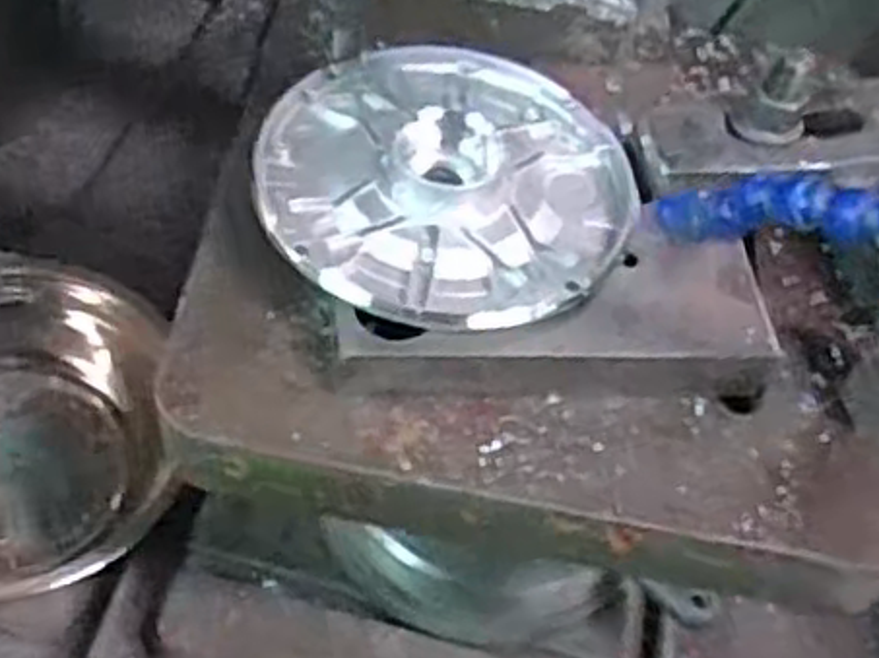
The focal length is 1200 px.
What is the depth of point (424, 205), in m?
0.435
